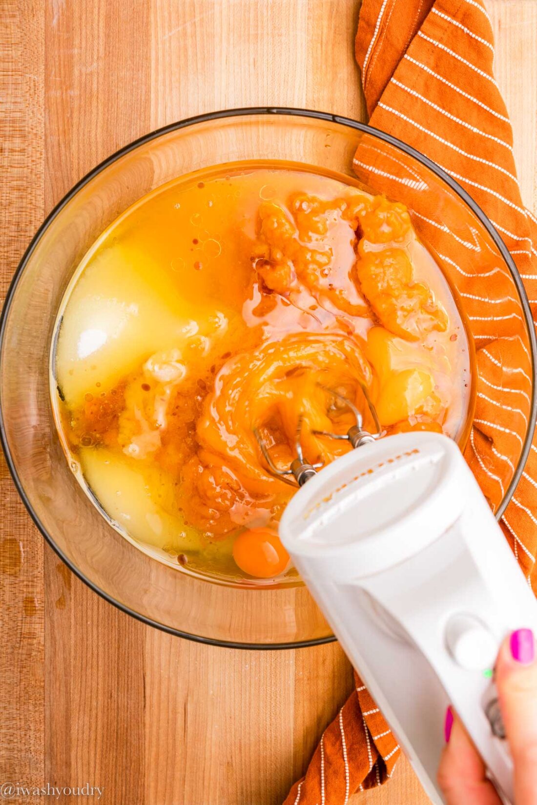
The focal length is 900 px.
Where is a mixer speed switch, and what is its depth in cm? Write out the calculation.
Pixel: (470, 642)
Edge pixels: (452, 616), (488, 667)
Size in pixels = sqrt((488 - 452)**2 + (667 - 616)**2) = 62 px
Actual size ~ 2.6 cm
Distance = focal length * actual size / size in pixels = 900 * 2.6 / 62 = 37.7 cm
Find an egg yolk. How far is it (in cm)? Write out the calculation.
Pixel: (260, 553)
Edge pixels: (237, 538), (285, 568)
Size in pixels = sqrt((285 - 237)**2 + (568 - 538)**2) = 57 px
Actual size ~ 3.4 cm
Distance = focal length * actual size / size in pixels = 900 * 3.4 / 57 = 53.7 cm
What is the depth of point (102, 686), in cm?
58.2
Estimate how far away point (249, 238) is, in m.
0.546
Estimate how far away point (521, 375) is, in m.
0.545
